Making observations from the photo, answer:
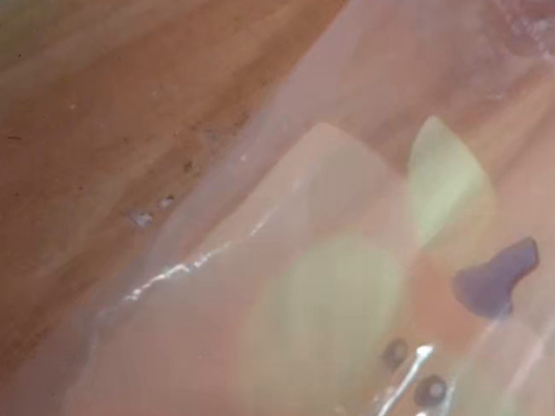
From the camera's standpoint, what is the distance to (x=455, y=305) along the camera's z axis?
5.65 inches

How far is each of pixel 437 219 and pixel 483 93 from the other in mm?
42

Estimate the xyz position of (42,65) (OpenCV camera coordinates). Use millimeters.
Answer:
(-52, -31, 172)

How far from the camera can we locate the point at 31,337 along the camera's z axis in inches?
5.88

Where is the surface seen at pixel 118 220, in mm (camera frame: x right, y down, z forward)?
(-34, 4, 158)

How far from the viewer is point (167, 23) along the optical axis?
17.6 cm

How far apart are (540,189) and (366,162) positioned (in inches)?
1.98

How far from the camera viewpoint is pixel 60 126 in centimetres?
16.7

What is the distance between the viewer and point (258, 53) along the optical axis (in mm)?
173

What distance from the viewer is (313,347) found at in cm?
14.4

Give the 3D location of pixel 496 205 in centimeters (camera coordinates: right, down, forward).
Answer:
(6.0, -0.2, 15.3)

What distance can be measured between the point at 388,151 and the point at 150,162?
0.059m

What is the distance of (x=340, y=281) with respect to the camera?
14.9 centimetres

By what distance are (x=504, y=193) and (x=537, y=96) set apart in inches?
1.33

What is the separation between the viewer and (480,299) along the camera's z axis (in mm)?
144

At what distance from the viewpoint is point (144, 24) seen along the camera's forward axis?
176 millimetres
